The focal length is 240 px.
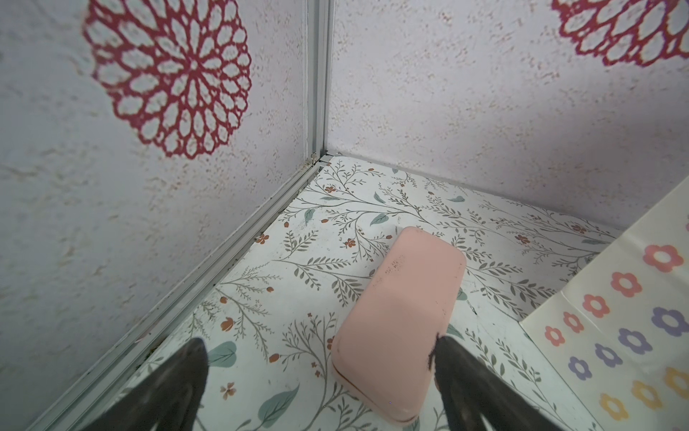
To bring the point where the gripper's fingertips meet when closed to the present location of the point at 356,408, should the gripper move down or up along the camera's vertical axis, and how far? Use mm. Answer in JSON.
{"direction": "down", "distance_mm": 80}

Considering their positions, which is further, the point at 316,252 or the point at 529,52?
the point at 529,52

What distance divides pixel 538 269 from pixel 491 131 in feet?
0.679

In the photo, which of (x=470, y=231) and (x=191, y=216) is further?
(x=470, y=231)

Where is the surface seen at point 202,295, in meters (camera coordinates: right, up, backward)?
(-0.121, -0.076, -0.241)

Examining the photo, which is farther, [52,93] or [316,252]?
[316,252]

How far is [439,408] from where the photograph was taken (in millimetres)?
175

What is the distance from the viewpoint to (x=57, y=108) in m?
0.162

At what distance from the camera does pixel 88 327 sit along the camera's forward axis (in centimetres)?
21.7

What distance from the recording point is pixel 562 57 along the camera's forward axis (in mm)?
301

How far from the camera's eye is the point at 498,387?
2.55 inches

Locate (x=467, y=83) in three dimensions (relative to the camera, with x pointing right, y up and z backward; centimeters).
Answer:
(21.2, 18.1, -35.6)

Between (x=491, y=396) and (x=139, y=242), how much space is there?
286 mm

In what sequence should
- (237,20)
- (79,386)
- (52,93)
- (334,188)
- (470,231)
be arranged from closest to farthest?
(52,93) → (79,386) → (237,20) → (470,231) → (334,188)

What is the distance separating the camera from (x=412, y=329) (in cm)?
18.6

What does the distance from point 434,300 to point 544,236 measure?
221 millimetres

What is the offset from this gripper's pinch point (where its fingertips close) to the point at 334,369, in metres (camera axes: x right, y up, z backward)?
(0.009, -0.058, -0.086)

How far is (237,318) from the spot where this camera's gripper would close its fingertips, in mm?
154

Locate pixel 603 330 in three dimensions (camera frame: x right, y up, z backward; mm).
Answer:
(202, -79, -174)

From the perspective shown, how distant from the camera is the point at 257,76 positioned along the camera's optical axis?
1.048ft

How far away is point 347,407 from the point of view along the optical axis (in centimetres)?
17.4

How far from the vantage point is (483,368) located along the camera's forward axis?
72mm

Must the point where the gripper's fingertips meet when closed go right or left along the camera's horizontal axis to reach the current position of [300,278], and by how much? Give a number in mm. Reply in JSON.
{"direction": "left", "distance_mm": 24}

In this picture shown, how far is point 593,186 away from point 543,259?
178mm

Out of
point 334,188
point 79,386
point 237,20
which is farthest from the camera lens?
point 334,188

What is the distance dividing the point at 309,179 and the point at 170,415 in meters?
0.363

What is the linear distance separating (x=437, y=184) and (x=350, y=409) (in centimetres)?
32.7
